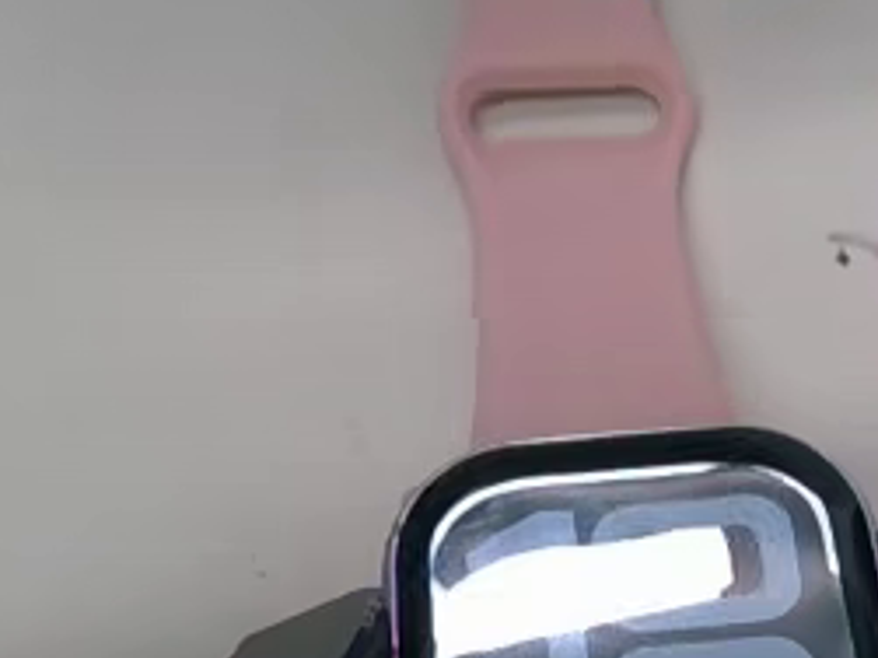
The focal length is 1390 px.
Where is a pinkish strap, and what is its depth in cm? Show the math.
Location: (585, 292)
Opposite edges: (457, 169), (686, 145)
Size in pixels = √((686 - 457)² + (169 - 145)²) = 230 px
Physical size ≈ 2.3 cm
Depth = focal length · physical size / size in pixels = 1390 · 2.3 / 230 = 13.9 cm
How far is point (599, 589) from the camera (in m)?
0.094
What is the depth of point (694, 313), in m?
0.126
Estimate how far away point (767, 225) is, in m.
0.131
